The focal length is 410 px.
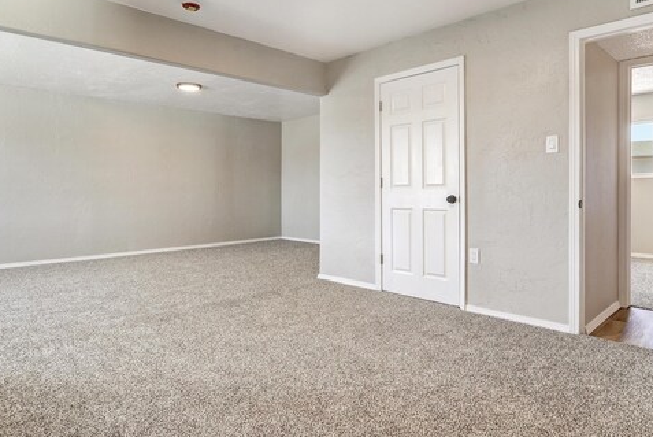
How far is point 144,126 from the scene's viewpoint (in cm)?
631

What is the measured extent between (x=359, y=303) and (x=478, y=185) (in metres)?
1.38

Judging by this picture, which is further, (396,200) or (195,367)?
(396,200)

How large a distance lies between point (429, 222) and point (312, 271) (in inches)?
69.7

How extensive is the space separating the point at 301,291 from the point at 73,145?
4.10m

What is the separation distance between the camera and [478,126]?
3.29m

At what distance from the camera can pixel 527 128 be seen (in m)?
3.03

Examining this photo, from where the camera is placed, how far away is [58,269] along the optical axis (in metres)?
5.12

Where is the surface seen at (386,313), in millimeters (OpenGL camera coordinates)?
(470, -735, -3336)

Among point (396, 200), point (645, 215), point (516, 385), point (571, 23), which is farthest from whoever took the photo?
point (645, 215)

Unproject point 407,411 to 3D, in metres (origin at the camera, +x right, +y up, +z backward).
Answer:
(0.35, -0.83, -1.88)

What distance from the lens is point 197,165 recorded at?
7.00 metres

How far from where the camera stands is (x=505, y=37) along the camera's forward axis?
10.1 ft

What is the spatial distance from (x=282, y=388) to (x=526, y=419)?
108cm

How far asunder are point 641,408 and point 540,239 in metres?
1.30

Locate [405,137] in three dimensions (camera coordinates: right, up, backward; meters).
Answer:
(0.73, 0.75, -3.78)

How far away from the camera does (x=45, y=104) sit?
5372 millimetres

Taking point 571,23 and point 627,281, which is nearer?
point 571,23

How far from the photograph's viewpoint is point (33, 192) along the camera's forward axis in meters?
5.39

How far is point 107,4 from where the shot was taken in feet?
9.36

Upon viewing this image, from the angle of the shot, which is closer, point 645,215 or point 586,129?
point 586,129

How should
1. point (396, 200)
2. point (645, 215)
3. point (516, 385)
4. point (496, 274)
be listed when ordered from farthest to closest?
1. point (645, 215)
2. point (396, 200)
3. point (496, 274)
4. point (516, 385)

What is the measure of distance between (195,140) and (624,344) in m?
6.25
